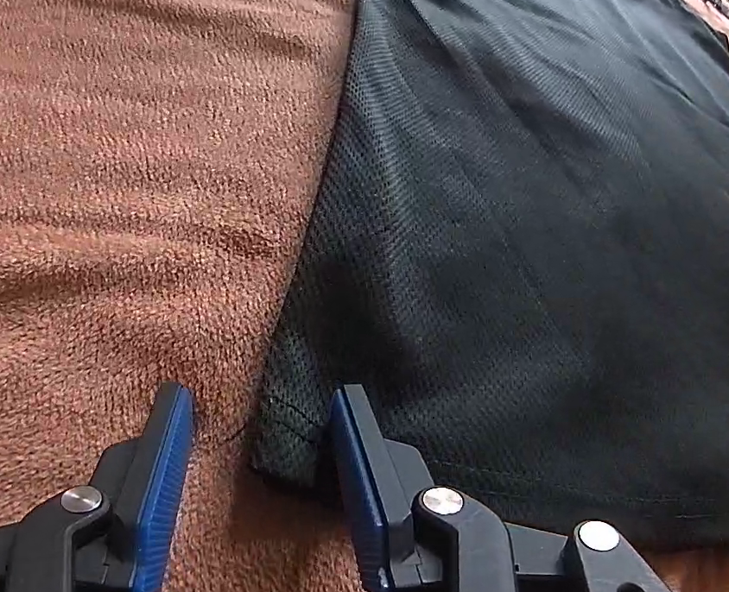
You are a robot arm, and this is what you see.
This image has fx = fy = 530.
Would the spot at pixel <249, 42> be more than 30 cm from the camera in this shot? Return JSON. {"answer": false}
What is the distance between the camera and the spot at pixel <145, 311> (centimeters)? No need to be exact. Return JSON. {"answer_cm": 12}
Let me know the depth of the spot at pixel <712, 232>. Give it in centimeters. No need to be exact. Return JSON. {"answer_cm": 23}
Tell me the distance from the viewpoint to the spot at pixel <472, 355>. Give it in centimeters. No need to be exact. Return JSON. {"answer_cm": 14}
